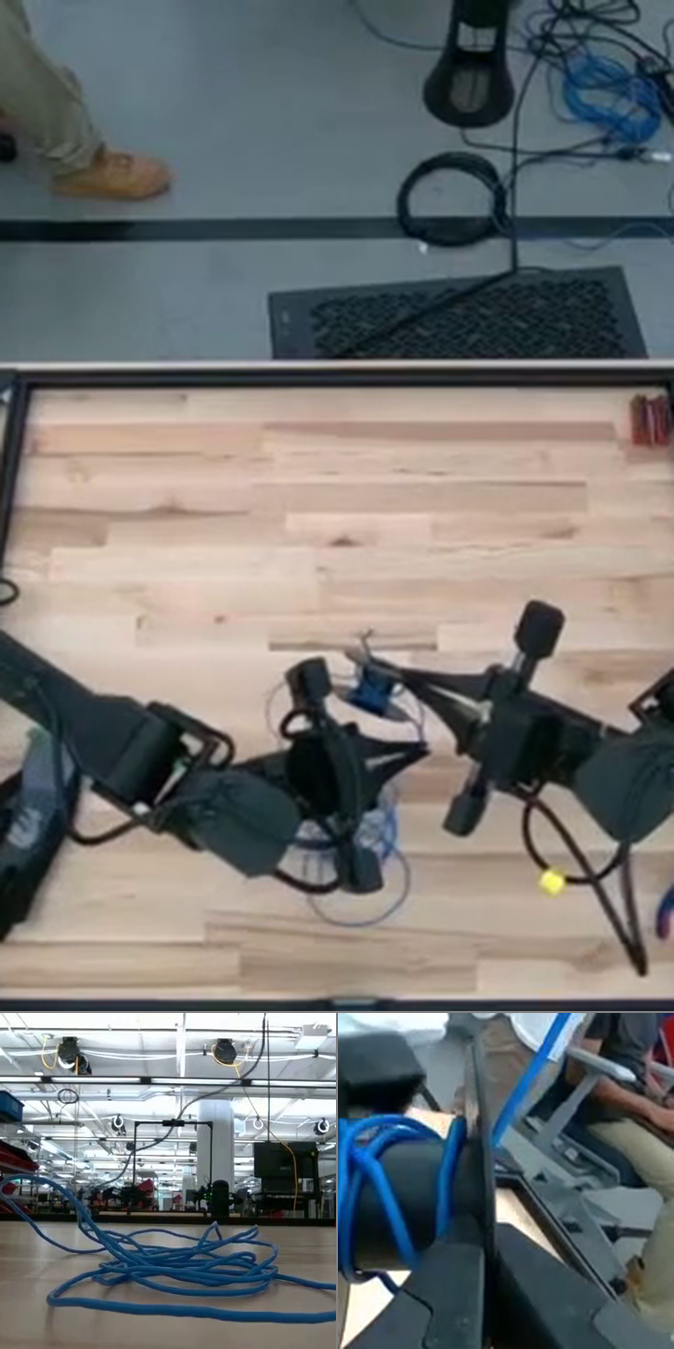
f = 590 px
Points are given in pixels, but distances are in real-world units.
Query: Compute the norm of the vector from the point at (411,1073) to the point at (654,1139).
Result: 5.9 ft.
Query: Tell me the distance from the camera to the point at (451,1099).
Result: 10.0 ft.
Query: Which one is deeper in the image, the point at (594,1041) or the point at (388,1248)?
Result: The point at (594,1041).
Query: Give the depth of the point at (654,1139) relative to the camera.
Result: 6.3 ft.
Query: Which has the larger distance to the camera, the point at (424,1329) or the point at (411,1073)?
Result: The point at (411,1073).
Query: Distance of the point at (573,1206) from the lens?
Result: 7.3 ft.
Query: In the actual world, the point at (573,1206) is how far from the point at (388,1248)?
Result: 7.0 ft.
